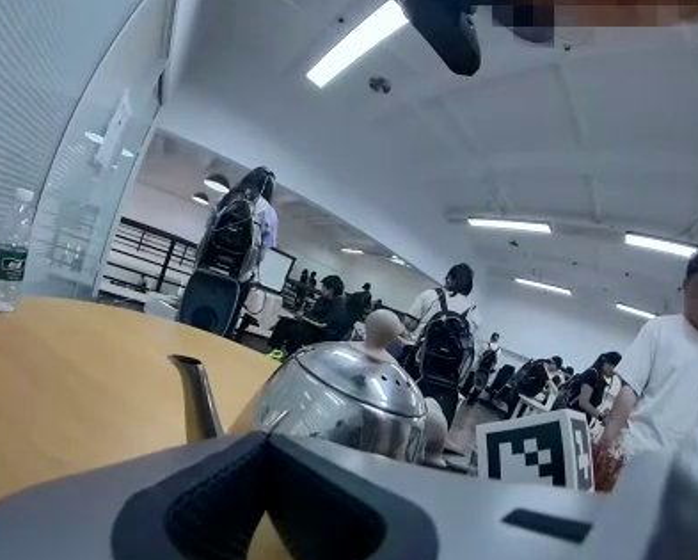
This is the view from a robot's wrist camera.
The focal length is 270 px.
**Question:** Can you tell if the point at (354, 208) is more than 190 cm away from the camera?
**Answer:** Yep

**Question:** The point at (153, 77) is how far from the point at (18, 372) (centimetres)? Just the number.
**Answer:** 242.6

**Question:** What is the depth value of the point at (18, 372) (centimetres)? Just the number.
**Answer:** 16.3

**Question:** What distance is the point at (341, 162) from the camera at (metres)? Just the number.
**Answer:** 4.104

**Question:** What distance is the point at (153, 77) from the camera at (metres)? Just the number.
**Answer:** 1.483

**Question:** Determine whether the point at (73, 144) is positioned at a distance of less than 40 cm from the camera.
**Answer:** Nope

